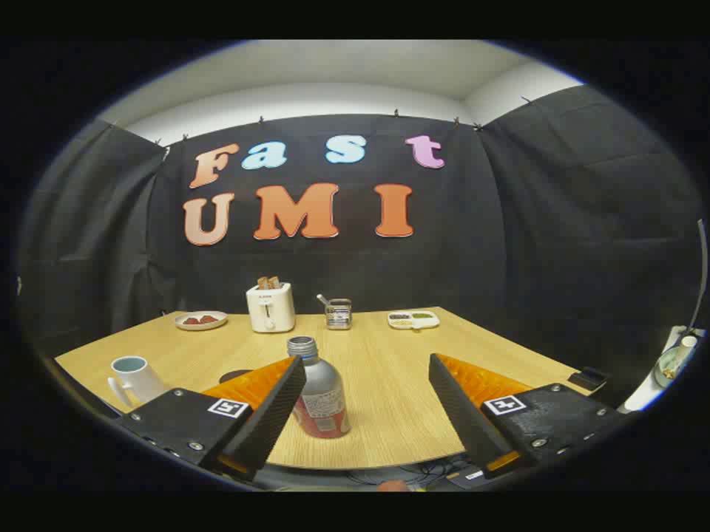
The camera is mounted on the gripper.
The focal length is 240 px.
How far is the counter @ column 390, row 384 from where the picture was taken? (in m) From where the picture was taken, the counter @ column 390, row 384 is about 0.392 metres away.
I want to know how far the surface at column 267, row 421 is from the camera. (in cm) Measured from the camera, the surface at column 267, row 421 is 7.3 centimetres away.
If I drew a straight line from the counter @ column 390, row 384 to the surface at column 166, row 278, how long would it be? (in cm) A string stretched from the counter @ column 390, row 384 to the surface at column 166, row 278 would measure 117.6 centimetres.
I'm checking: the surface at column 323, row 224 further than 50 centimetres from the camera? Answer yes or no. Yes
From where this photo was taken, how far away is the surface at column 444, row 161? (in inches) The distance from the camera to the surface at column 444, row 161 is 38.7 inches.
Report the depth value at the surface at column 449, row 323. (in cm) The z-distance from the camera to the surface at column 449, row 323 is 74.6 centimetres.
